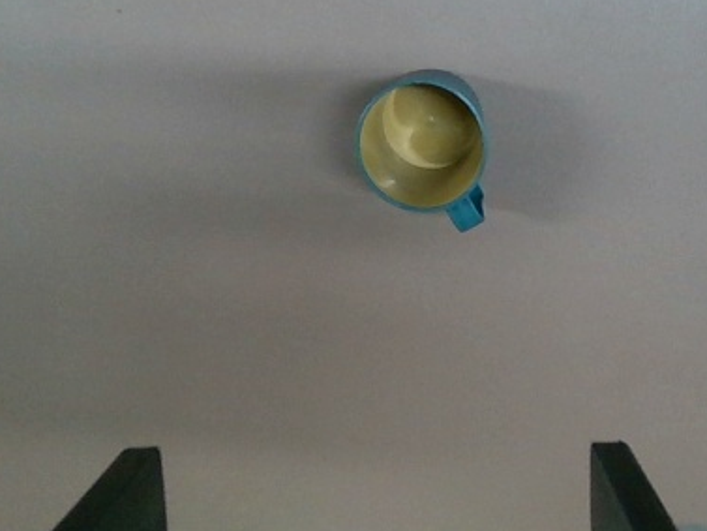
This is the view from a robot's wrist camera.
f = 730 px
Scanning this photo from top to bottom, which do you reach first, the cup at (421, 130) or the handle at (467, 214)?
The cup

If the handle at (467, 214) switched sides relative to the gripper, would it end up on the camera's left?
Yes

